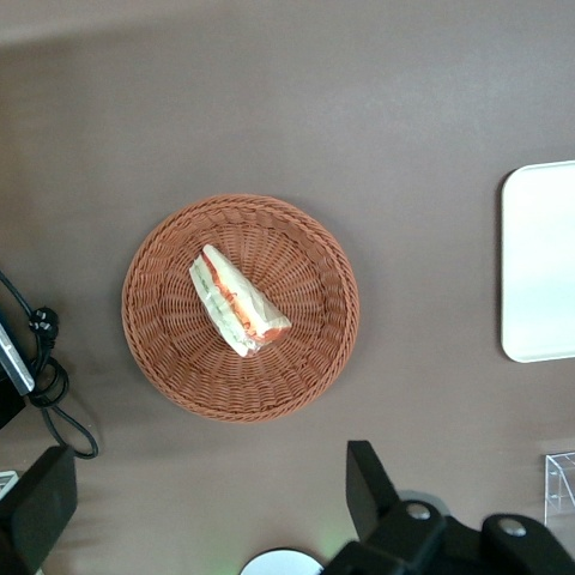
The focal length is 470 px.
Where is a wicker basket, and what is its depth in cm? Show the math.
Pixel: (156, 346)
Endpoints: (121, 308), (358, 308)
Size in the image = 358 − 121 = 237 px
True size ≈ 29.0 cm
Distance = focal length × true size / size in the image = 470 × 29.0 / 237 = 57.5 cm
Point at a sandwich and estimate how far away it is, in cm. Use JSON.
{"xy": [237, 301], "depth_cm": 52.7}
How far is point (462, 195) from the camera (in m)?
0.591
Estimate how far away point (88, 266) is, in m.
0.609
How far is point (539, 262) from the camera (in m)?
0.607
